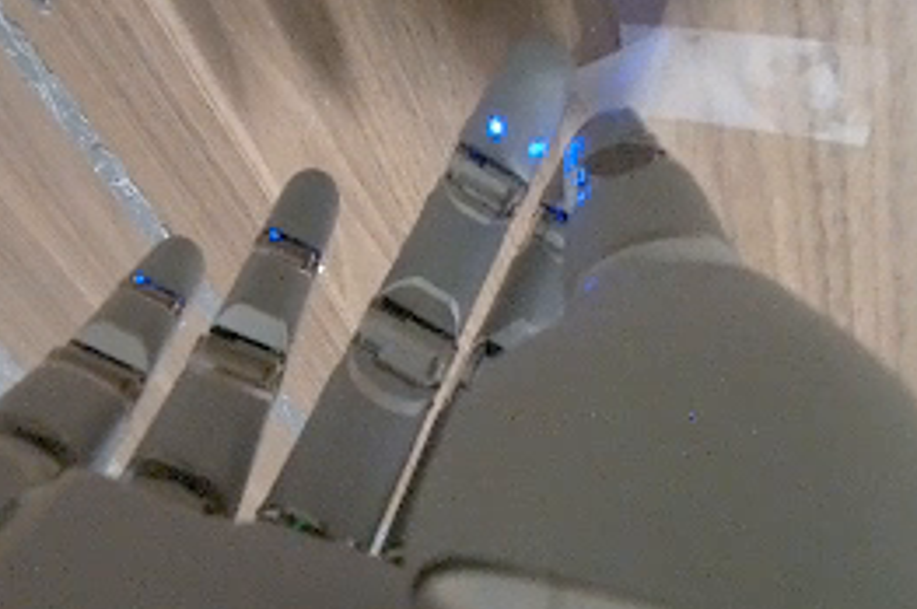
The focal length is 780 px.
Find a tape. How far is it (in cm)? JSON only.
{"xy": [750, 82], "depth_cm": 14.7}
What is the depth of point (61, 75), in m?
0.254
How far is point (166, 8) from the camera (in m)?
0.209
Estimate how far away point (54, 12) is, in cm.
23.3
